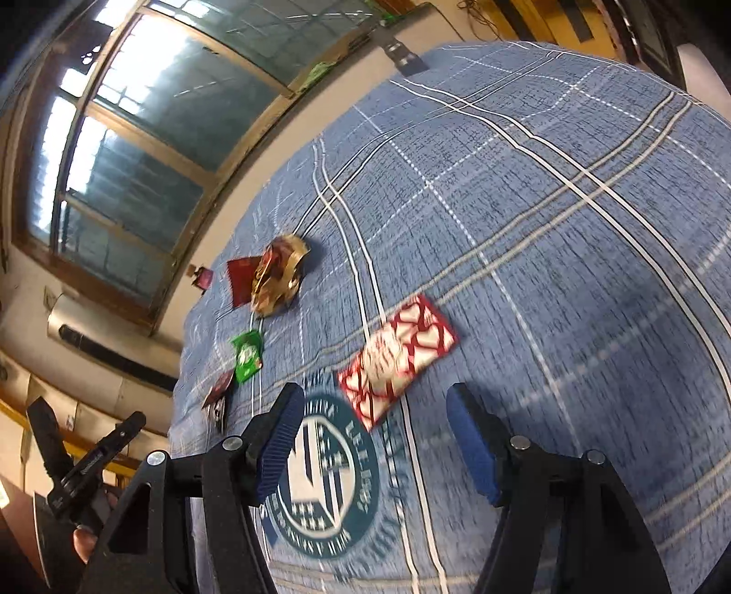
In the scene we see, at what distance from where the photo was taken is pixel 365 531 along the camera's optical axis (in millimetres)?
120

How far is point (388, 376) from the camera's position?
0.143 meters

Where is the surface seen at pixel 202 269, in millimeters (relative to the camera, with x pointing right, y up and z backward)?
(-453, 119, -641)

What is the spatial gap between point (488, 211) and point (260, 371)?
24.5 cm

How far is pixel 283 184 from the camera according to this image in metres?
0.374

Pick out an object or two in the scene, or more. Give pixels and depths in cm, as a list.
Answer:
- round green emblem (325, 485): 15.3 cm
- blue plaid cloth (571, 238): 11.0 cm

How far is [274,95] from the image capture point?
1006 millimetres

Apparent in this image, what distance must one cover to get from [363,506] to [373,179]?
0.797ft

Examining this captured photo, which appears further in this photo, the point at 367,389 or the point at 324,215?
the point at 324,215

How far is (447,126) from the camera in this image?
191mm

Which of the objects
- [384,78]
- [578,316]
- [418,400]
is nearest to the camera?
[578,316]

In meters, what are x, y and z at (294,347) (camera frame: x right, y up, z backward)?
(-0.068, -0.029, -0.236)

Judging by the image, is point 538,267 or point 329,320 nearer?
point 538,267

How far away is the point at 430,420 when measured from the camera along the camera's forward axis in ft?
0.423

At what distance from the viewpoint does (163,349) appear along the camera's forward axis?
5.566 feet

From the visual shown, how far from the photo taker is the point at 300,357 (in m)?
0.225

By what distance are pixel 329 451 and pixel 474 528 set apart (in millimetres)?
104

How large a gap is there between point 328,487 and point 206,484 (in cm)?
11.6
